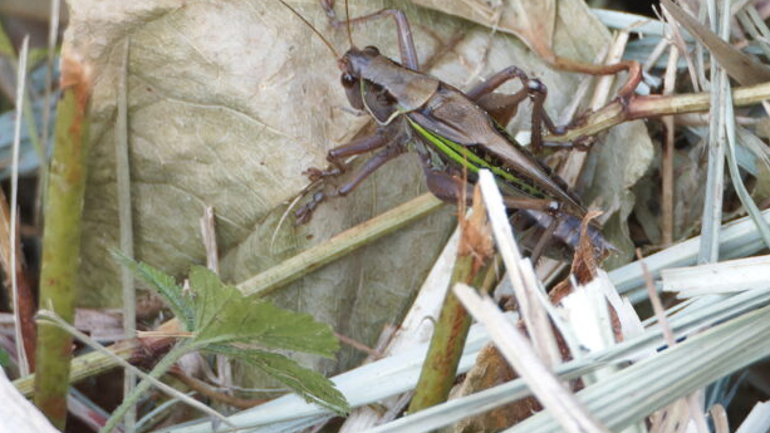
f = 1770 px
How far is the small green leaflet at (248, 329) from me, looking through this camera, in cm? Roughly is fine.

14 centimeters

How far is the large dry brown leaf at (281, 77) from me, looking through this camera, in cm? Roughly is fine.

16 centimeters

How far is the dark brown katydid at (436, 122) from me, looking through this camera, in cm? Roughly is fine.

17 centimeters

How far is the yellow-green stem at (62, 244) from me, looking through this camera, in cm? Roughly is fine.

14 centimeters

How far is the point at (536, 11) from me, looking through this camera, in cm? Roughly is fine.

17 centimeters

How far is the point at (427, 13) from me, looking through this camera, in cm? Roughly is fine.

17 centimeters

